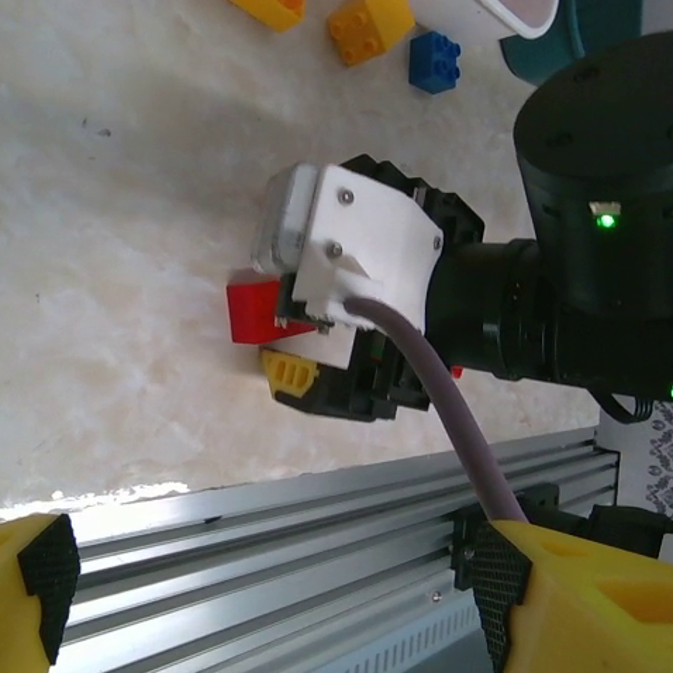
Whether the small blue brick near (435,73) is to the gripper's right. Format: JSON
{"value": true}
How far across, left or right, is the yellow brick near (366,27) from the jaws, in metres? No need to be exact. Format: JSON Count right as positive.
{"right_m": 0.05}
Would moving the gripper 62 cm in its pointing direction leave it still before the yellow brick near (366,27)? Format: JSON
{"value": false}
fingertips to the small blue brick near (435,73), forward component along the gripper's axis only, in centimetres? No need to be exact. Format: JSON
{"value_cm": 36}
